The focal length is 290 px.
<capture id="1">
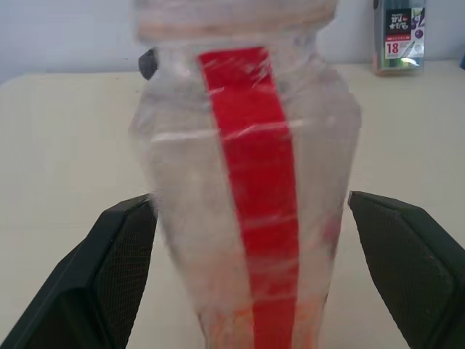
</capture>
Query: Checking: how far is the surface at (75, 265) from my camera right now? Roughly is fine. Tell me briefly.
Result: 6 centimetres from the camera.
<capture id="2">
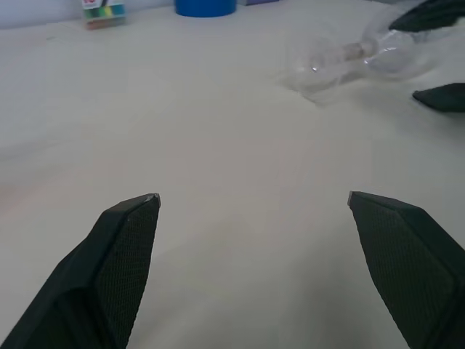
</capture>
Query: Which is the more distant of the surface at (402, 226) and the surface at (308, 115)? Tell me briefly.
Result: Farther: the surface at (308, 115)
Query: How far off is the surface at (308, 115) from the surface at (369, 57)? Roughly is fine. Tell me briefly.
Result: They're about 14 centimetres apart.
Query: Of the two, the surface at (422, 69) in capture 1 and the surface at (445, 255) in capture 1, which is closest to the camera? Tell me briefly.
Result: The surface at (445, 255) in capture 1 is the nearer one.
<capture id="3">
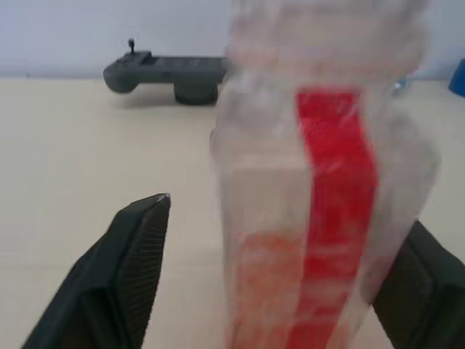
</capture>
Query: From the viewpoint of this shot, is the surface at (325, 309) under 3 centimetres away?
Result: no
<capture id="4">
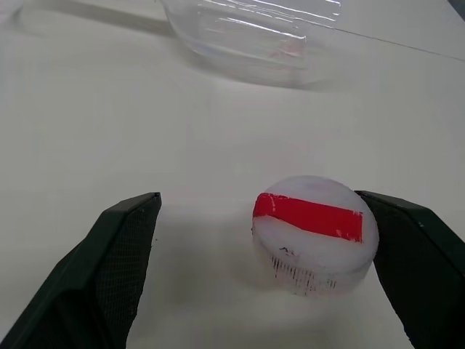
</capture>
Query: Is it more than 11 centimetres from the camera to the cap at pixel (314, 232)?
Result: no
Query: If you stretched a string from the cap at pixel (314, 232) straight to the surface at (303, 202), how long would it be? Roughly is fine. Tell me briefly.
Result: Roughly 1 centimetre.
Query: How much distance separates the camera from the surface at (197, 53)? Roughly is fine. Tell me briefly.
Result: Its depth is about 18 centimetres.
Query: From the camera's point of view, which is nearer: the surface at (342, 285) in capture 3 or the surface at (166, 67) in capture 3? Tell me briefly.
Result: The surface at (342, 285) in capture 3 sits closer.
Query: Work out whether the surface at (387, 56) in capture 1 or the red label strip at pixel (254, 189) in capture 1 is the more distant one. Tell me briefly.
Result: the surface at (387, 56) in capture 1
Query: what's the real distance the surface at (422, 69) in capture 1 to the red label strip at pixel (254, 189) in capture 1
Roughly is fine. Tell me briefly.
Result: Best guess: 59 centimetres.
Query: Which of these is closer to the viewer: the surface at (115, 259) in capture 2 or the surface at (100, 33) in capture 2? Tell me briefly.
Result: The surface at (115, 259) in capture 2 is nearer.
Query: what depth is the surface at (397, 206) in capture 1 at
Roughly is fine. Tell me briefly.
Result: The camera is 8 centimetres from the surface at (397, 206) in capture 1.
